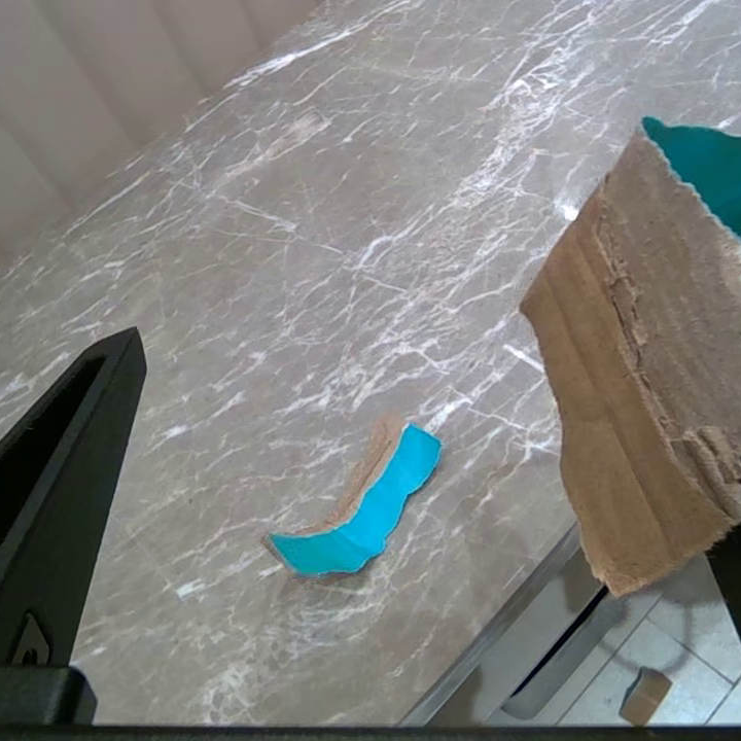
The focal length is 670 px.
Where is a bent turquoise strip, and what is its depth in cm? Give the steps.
Pixel: (368, 507)
Endpoints: (295, 574), (435, 437)
Size in the image = sqrt((435 - 295)^2 + (574 - 437)^2) = 196 px
Real size ≈ 9.9 cm
Depth = focal length * real size / size in the image = 670 * 9.9 / 196 = 33.8 cm
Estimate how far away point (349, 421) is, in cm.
38.1
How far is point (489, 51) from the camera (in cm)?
53.6
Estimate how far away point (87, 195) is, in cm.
61.6
